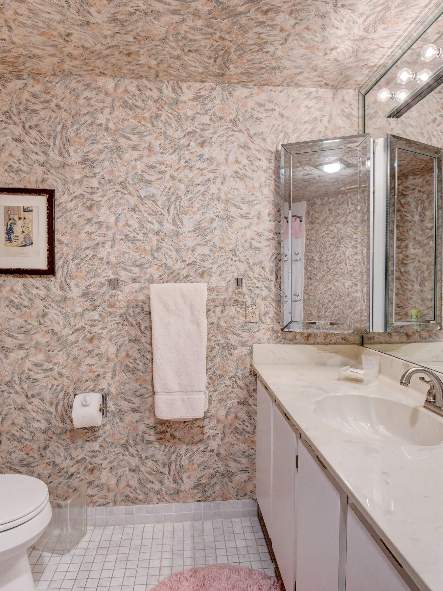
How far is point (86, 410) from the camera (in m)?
1.77
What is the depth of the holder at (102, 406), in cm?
183.8
